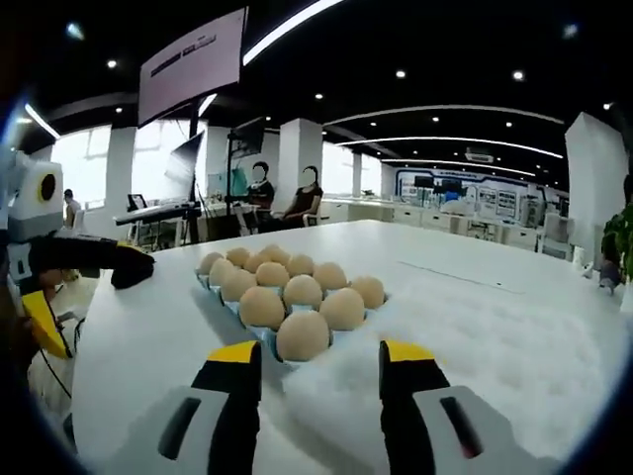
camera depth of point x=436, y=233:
0.833 m
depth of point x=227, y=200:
1.676 m
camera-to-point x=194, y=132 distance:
0.618 m
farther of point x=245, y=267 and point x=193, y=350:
Point x=245, y=267
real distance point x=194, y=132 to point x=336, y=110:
4.196 m
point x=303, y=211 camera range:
2.567 m
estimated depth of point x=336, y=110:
3.866 m
